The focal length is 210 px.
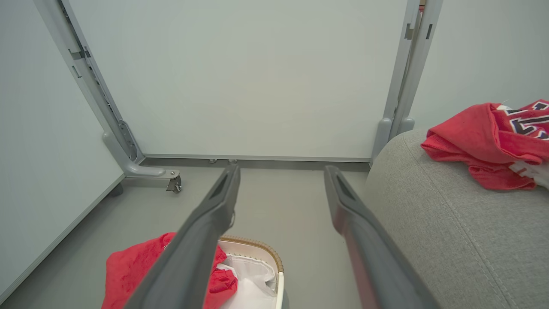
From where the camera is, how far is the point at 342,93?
25.45 inches

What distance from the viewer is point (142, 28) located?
2.003ft

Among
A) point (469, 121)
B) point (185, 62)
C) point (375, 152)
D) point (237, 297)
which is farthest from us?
point (375, 152)

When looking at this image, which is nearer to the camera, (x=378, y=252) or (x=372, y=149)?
(x=378, y=252)

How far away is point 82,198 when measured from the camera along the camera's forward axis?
632 mm

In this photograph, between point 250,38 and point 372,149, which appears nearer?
point 250,38

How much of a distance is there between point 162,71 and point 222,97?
0.687ft

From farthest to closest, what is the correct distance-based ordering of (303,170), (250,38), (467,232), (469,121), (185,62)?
(303,170) > (185,62) > (250,38) > (469,121) > (467,232)

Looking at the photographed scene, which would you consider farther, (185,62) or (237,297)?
(185,62)

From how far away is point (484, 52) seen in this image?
0.532m

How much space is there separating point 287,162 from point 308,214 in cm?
28.3

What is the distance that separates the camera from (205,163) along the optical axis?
3.099ft

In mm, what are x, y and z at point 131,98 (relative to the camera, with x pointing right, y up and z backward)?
(-517, 199, -751)

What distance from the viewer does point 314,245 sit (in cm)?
58.4

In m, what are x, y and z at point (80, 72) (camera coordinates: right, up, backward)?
(-0.608, 0.255, -0.635)

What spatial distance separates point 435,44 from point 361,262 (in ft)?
2.314

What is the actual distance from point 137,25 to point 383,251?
2.660 ft

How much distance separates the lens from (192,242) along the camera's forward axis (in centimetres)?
6.8

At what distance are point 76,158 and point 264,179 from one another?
0.603m

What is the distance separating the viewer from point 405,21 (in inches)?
20.74

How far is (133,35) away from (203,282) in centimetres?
79.9

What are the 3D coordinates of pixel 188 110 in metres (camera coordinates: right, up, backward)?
(-0.308, 0.155, -0.750)

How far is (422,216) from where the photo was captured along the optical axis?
289mm
